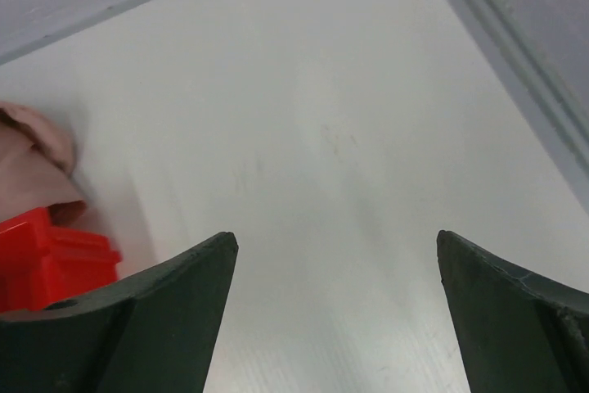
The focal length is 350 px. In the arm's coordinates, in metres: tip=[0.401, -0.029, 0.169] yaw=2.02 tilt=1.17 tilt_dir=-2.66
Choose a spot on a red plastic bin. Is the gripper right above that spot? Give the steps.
Red plastic bin: at (54, 262)
Where the gripper would land: (351, 268)
Gap right in the picture ≈ -0.205 m
Gap up in the picture ≈ -0.001 m
Picture right, in the arm's axes = (cos(yaw), sin(yaw)) = (cos(2.02), sin(2.02)) = (-0.434, 0.901)
Picture up, in the arm's axes = (-sin(yaw), cos(yaw)) = (-0.901, -0.434)
Move = gap right × picture right + gap up × picture up = -0.205 × (-0.434, 0.901) + (-0.001) × (-0.901, -0.434) = (0.090, -0.184) m
Goal = tip + move = (0.401, -0.029) + (0.090, -0.184) = (0.491, -0.213) m
Length of the move = √(0.090² + (-0.184)²) = 0.205 m
Lined up (within 0.02 m)? 0.205 ≥ 0.02, so no
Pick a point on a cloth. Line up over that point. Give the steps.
Cloth: at (32, 145)
Where the gripper would land: (351, 268)
Gap right in the picture ≈ -0.293 m
Gap up in the picture ≈ 0.110 m
Picture right, in the arm's axes = (cos(yaw), sin(yaw)) = (cos(2.02), sin(2.02)) = (-0.434, 0.901)
Picture up, in the arm's axes = (-sin(yaw), cos(yaw)) = (-0.901, -0.434)
Move = gap right × picture right + gap up × picture up = -0.293 × (-0.434, 0.901) + 0.110 × (-0.901, -0.434) = (0.028, -0.312) m
Goal = tip + move = (0.401, -0.029) + (0.028, -0.312) = (0.429, -0.341) m
Length of the move = √(0.028² + (-0.312)²) = 0.313 m
Lined up before moving (within 0.02 m)? 0.313 ≥ 0.02, so no
